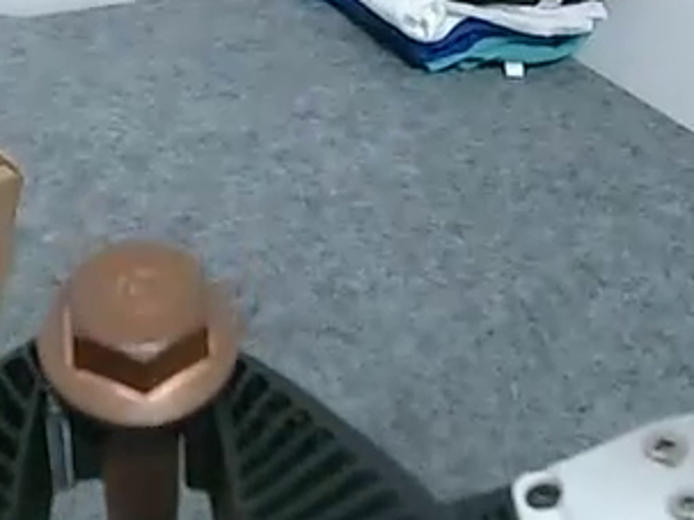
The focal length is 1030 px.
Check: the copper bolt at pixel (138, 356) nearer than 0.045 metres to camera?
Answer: No.
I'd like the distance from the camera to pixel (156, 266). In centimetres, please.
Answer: 11.6 centimetres.
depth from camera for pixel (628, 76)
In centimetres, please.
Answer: 75.7 centimetres.
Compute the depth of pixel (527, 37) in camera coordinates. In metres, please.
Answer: 0.717 metres.
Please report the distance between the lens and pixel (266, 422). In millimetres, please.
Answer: 109 millimetres.
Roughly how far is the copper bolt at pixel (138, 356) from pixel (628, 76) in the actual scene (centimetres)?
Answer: 69.8 centimetres.
